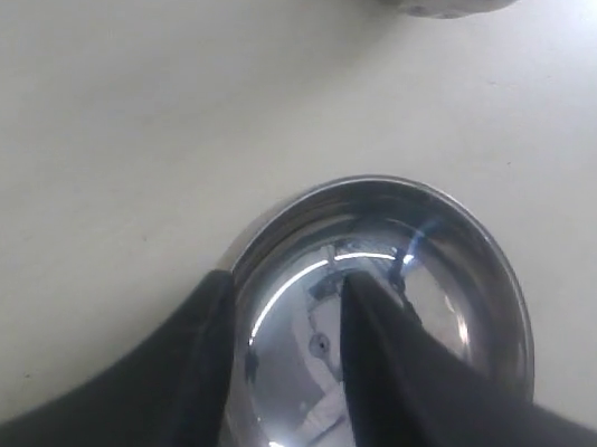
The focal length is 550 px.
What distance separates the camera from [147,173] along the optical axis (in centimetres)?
23.6

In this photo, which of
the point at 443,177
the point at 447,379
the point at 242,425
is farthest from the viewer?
the point at 443,177

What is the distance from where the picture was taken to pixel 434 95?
0.983ft

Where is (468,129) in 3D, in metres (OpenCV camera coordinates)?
(0.096, -0.053, 0.307)

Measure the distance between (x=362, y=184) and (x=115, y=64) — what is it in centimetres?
12.0

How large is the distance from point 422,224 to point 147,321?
0.391ft

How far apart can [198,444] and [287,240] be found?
125mm

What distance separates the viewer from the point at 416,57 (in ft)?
0.98

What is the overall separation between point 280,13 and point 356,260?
133 millimetres

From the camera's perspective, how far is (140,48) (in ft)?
0.79

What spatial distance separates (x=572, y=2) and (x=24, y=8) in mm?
322

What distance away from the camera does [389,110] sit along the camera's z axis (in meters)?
0.29

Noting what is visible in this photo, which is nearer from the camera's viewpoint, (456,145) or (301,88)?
(301,88)

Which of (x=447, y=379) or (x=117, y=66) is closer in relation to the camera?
(x=447, y=379)

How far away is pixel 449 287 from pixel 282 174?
0.09m

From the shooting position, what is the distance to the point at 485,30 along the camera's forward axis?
0.32m

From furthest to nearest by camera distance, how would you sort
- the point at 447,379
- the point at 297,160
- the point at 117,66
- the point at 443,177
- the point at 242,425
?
the point at 443,177
the point at 297,160
the point at 117,66
the point at 242,425
the point at 447,379

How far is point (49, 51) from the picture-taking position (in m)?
0.23

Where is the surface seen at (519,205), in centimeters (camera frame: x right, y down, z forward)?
(12.6, -1.1, 31.6)

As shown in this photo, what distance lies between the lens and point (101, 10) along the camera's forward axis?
236 mm

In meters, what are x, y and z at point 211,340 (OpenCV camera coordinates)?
(-0.015, 0.020, 0.098)

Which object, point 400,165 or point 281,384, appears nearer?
point 281,384

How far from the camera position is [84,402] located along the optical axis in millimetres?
69
